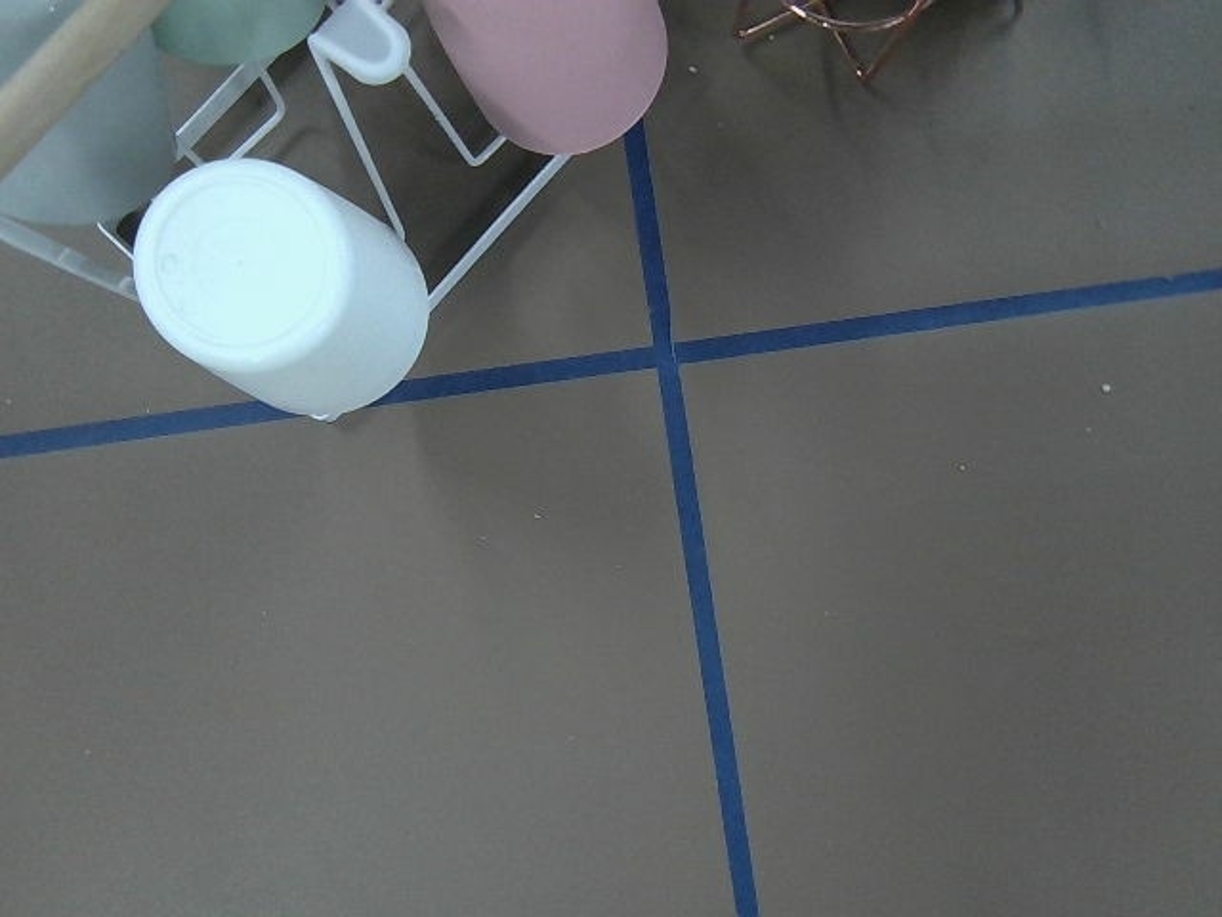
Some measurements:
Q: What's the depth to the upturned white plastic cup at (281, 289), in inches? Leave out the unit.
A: 9
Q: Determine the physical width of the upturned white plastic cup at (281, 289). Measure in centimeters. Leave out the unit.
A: 6
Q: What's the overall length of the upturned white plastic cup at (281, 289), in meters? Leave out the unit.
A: 0.09
